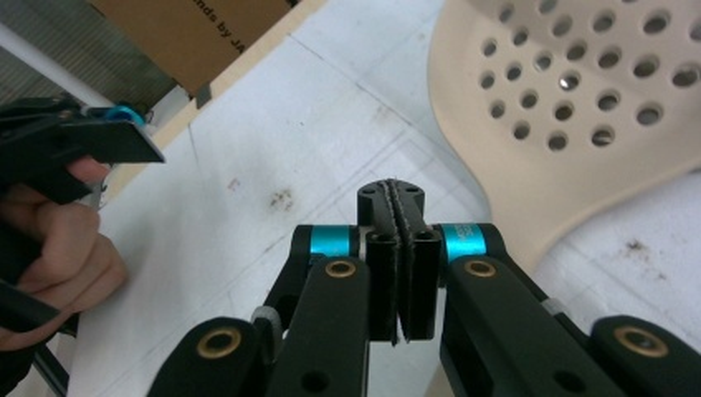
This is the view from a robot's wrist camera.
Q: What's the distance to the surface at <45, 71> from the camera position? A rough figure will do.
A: About 65 in.
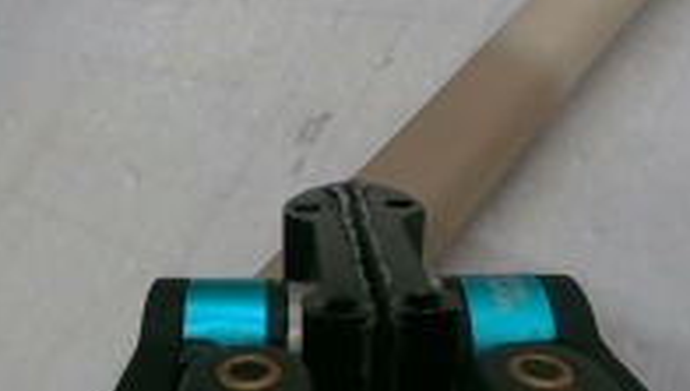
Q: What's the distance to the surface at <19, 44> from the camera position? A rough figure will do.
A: About 10 in.
